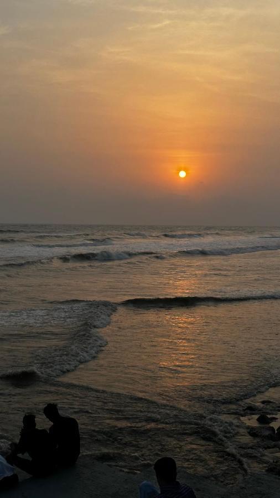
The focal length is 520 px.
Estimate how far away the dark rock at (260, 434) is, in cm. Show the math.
Endpoints: (247, 431), (275, 434)
Physical size ≈ 38.1 cm
Size in the image = sqrt((275 - 247)^2 + (434 - 431)^2) = 28 px
Depth = focal length * physical size / size in the image = 520 * 38.1 / 28 = 707.6 cm
